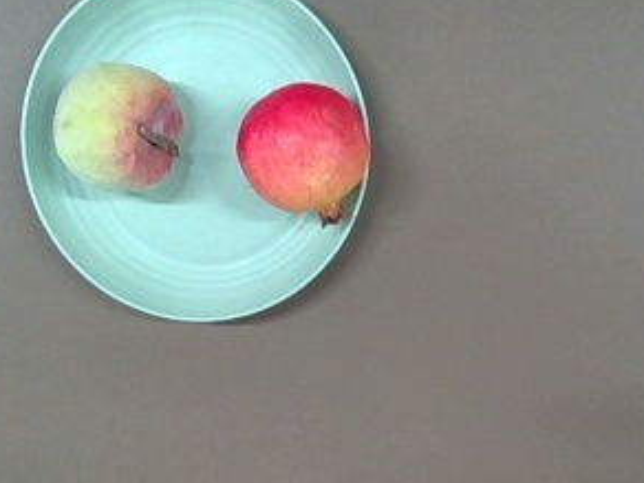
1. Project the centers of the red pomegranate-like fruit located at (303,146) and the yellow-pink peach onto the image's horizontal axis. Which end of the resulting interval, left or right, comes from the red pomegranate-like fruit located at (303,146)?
right
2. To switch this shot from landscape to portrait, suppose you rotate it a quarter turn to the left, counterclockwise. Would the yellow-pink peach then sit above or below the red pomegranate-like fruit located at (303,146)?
below
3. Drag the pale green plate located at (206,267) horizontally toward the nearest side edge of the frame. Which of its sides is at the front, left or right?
left
